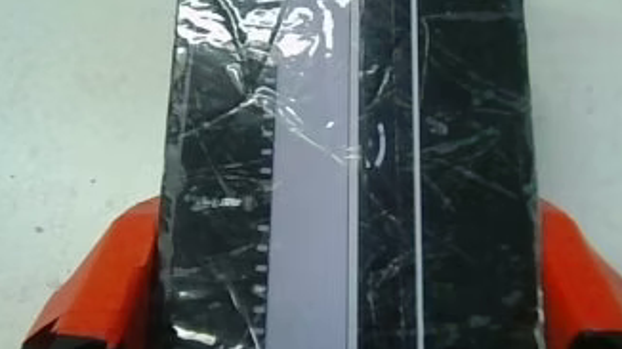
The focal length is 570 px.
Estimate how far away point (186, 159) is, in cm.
10.5
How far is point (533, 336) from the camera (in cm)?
9.4
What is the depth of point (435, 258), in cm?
9.8
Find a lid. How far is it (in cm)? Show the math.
Pixel: (342, 86)
Opposite edges: (169, 138), (529, 118)
Size in pixels = √((529 - 169)² + (138 - 118)²) = 361 px
Real size ≈ 6.6 cm
Distance = focal length × real size / size in pixels = 570 × 6.6 / 361 = 10.4 cm
